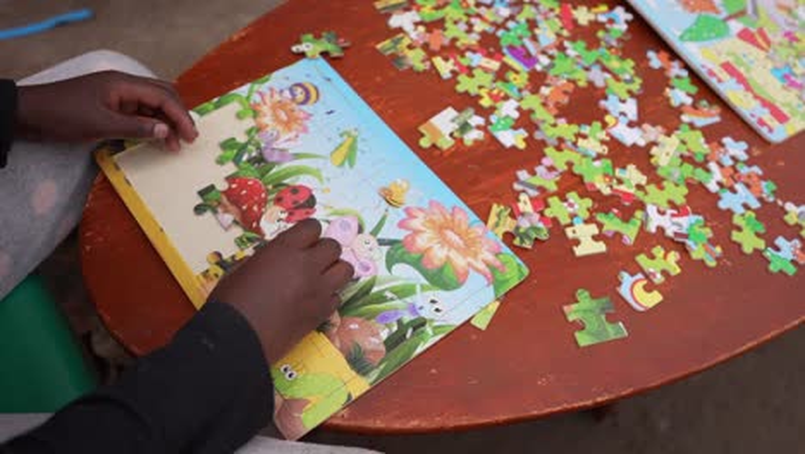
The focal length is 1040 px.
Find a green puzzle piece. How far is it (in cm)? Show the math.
Pixel: (594, 319)
Endpoints: (577, 291), (613, 339)
Size in the image = sqrt((613 - 577)^2 + (339 - 291)^2) = 60 px
Physical size ≈ 3.6 cm
Distance from the camera = focal length * physical size / size in the image = 1040 * 3.6 / 60 = 62.4 cm
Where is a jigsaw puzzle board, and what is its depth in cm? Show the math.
Pixel: (353, 207)
Endpoints: (140, 145), (460, 324)
Size in the image = sqrt((460 - 140)^2 + (324 - 145)^2) = 367 px
Physical size ≈ 22.7 cm
Distance from the camera = focal length * physical size / size in the image = 1040 * 22.7 / 367 = 64.3 cm
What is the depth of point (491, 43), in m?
0.74
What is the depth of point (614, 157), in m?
0.69
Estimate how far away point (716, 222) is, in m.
0.67
